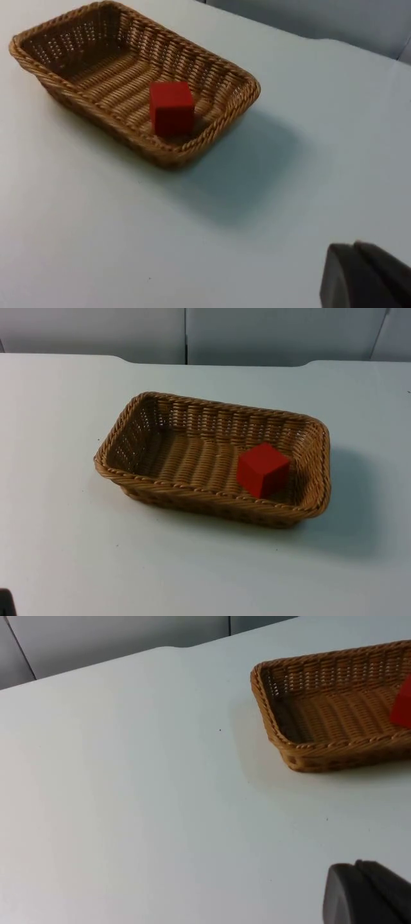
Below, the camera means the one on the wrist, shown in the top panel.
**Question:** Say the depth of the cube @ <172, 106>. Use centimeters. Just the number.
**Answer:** 49

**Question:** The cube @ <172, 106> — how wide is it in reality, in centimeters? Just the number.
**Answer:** 6

